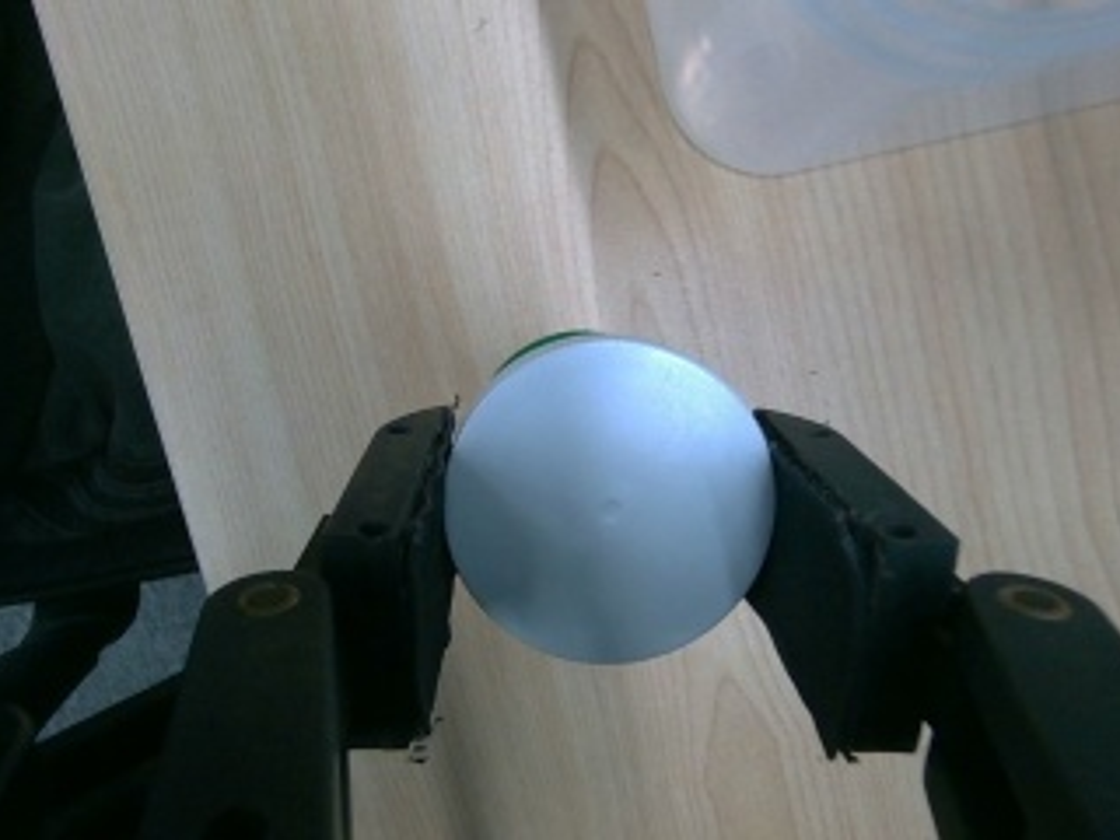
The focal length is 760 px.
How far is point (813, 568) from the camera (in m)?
0.080
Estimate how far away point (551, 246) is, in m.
0.200
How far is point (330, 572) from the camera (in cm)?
7.3
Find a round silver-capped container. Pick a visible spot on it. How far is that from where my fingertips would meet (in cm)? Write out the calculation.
Where the fingertips would meet: at (594, 463), depth: about 11.2 cm
Round silver-capped container: at (607, 502), depth: about 8.5 cm
Forward = object depth - fingertip depth = 8.5 - 11.2 = -2.7 cm
Right of the fingertips: about -0.1 cm
Down from the fingertips: about 0.3 cm
Total distance = sqrt(forward^2 + right^2 + down^2) = sqrt((-2.7)^2 + (-0.1)^2 + 0.3^2) = 2.7 cm
